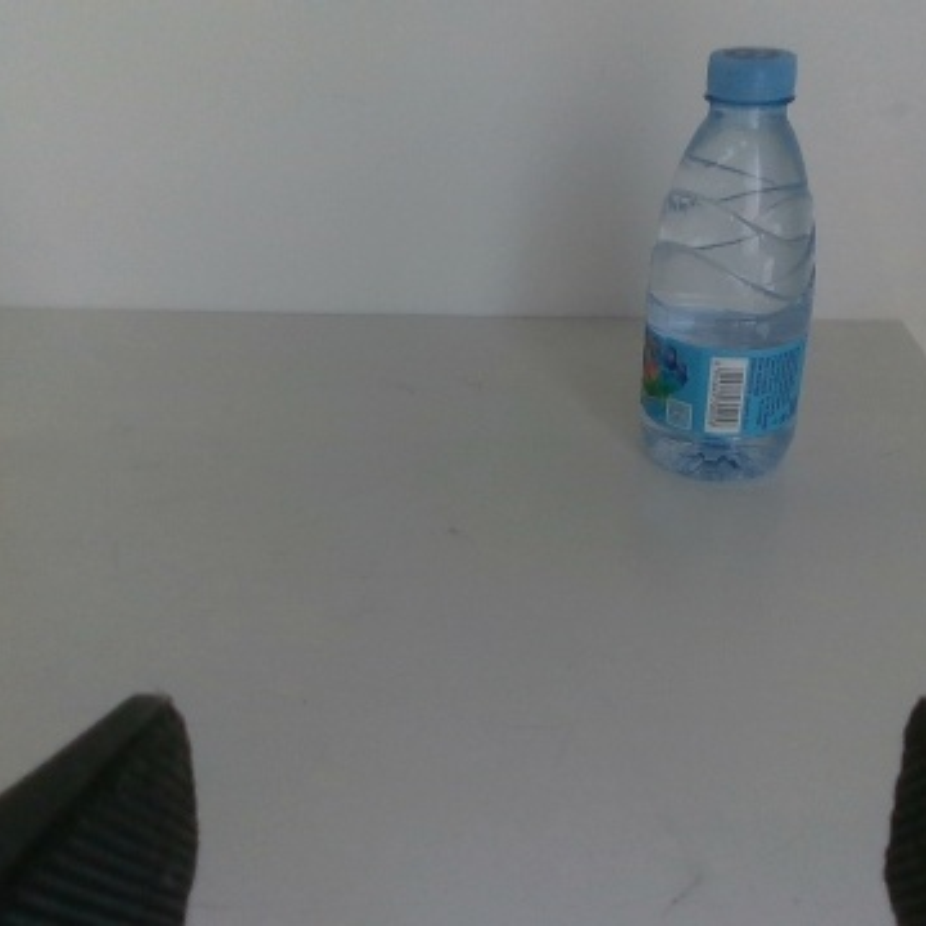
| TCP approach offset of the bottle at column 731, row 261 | 13.4in. |
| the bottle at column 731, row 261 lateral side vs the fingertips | Right. |
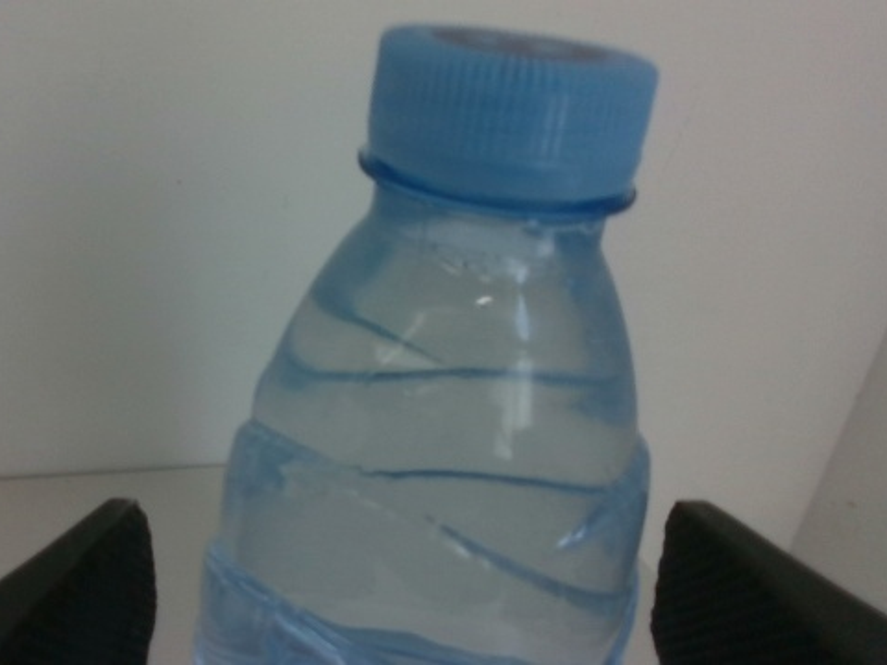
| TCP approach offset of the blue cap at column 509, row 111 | 6.8in. |
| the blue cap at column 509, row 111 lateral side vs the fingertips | Right. |
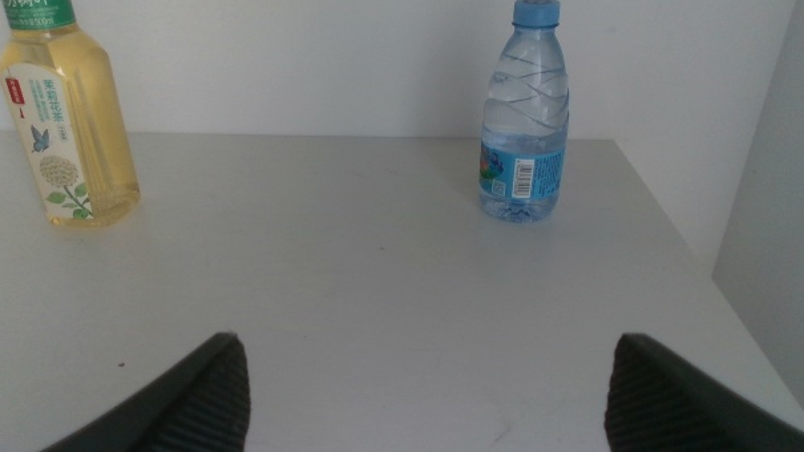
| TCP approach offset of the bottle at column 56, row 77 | 12.4in. |
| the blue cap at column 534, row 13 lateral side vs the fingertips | Right. |
